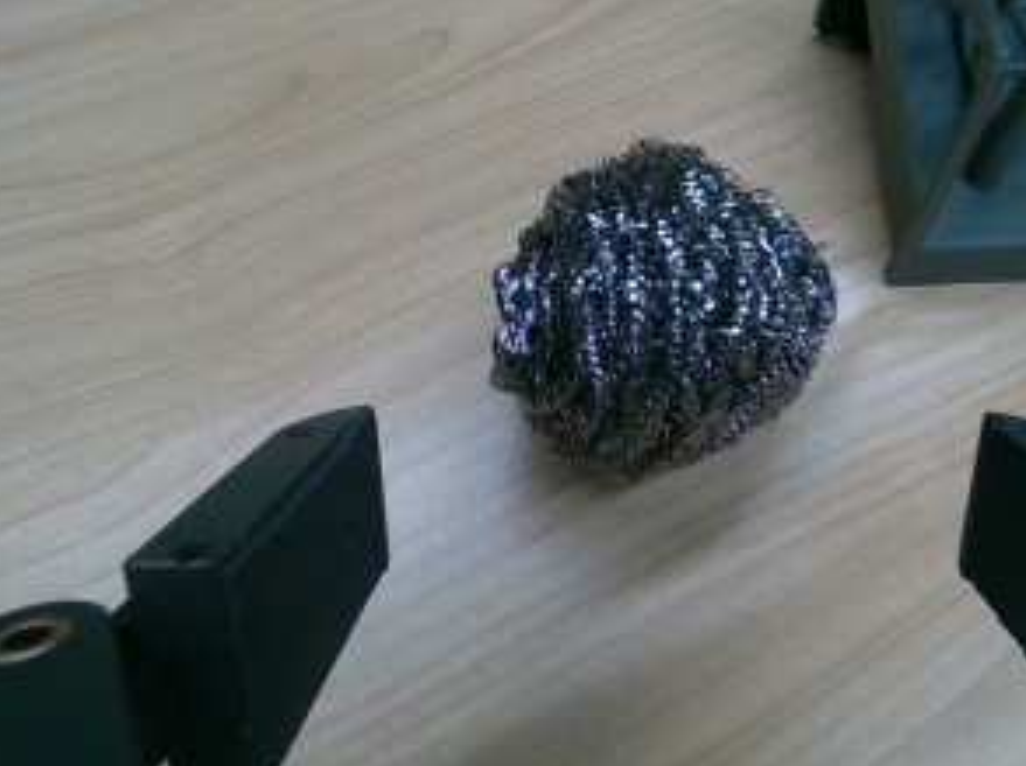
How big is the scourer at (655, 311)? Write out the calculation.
True span ≈ 6.0 cm
Endpoints: (536, 431), (771, 196)
Span in pixels = √((771 - 536)² + (431 - 196)²) = 332 px
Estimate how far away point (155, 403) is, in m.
0.162
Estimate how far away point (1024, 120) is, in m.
0.158
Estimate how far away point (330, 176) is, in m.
0.193
